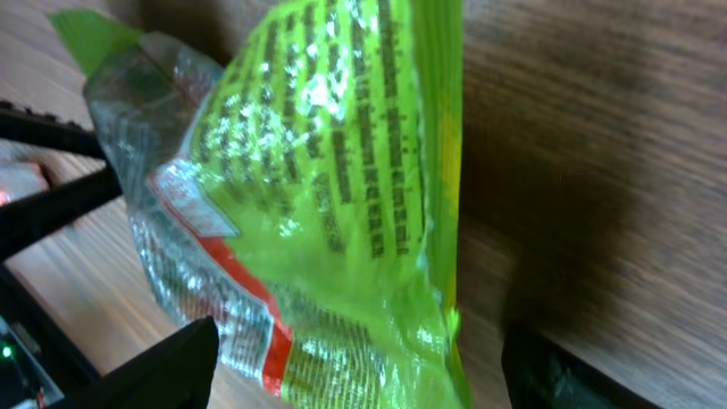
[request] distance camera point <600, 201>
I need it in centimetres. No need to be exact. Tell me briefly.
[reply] Roughly 8 centimetres from the viewpoint.
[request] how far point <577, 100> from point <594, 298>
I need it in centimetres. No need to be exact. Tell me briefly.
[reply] Estimated: 5 centimetres.
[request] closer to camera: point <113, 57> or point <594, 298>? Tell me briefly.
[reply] Point <594, 298>, it seems.
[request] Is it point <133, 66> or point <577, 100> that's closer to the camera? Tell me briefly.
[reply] Point <577, 100>, I think.
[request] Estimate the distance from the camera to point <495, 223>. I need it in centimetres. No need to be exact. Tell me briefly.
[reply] 9 centimetres or so.
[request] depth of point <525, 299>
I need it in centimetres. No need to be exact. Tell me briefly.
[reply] Maybe 9 centimetres.
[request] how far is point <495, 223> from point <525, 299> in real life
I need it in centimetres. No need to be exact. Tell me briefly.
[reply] Best guess: 2 centimetres.
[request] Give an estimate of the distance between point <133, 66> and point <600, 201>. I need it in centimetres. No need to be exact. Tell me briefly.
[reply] Approximately 14 centimetres.
